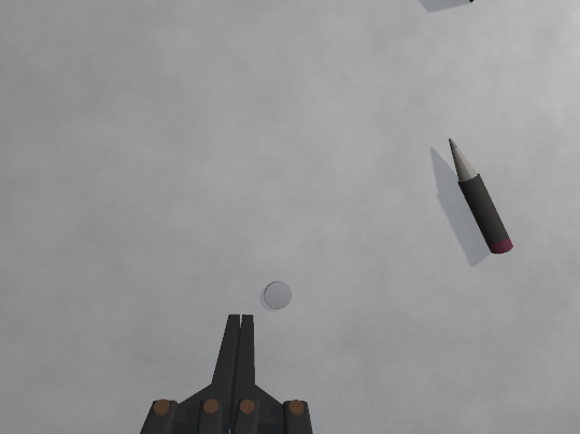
**Question:** The marker located at (480, 204) further away than the coin located at (278, 294)? Format: JSON
**Answer:** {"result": true}

**Question:** Tell me the distance from the viewpoint to the surface at (136, 2). (in m) No need to be exact. Format: JSON
**Answer:** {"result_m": 0.21}

**Question:** I want to know how far the surface at (427, 321) is from the camera. (in m) No need to be exact. Format: JSON
**Answer:** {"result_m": 0.25}

**Question:** Looking at this photo, what's the depth of the surface at (421, 400) in m? No need to be exact. Format: JSON
**Answer:** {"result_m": 0.25}

**Question:** What's the as-the-crow-flies distance from the marker located at (480, 204) to the surface at (213, 355) in m? No need to be exact. Format: JSON
**Answer:** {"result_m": 0.23}

**Question:** the camera and the surface at (370, 16) less than 0.2 metres apart? Format: JSON
**Answer:** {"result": false}

**Question:** What's the camera depth reading for the surface at (322, 411) in m? No need to be exact. Format: JSON
**Answer:** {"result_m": 0.23}

**Question:** How far are the coin located at (278, 294) and the surface at (136, 2) from each other in m? No need to be exact. Format: JSON
**Answer:** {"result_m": 0.22}

